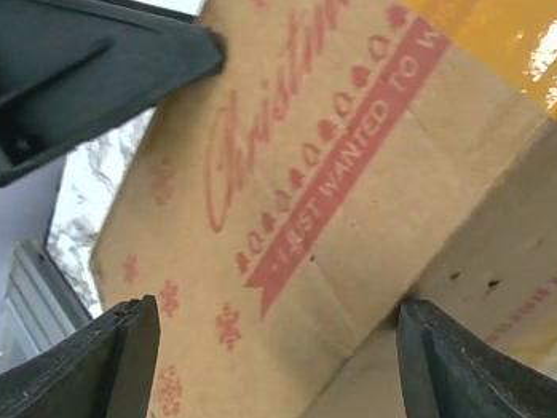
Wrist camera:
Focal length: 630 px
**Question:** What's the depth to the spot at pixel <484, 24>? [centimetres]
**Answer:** I'd estimate 12.5 centimetres.

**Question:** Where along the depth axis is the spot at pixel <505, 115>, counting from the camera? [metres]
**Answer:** Roughly 0.120 metres from the viewpoint.

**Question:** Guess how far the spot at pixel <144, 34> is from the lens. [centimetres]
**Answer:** Approximately 20.7 centimetres.

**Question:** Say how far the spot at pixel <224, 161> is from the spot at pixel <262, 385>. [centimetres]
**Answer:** Roughly 7.1 centimetres.

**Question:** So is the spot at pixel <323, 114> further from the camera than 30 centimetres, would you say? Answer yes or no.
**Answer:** no

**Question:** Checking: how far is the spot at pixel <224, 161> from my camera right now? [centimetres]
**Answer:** Maybe 20.2 centimetres.

